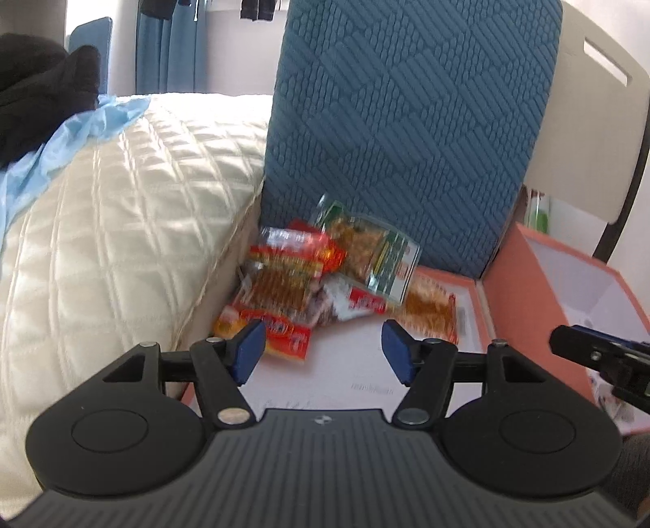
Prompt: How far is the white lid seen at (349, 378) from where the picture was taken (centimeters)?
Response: 31.2 cm

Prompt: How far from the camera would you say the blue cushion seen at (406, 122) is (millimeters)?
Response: 341 mm

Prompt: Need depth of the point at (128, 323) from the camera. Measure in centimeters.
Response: 17.4 cm

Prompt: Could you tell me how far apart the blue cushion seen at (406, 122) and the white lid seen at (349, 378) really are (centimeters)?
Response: 30.4 cm

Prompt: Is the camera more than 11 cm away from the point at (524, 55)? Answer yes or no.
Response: Yes

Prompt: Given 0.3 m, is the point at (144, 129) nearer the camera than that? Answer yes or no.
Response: No

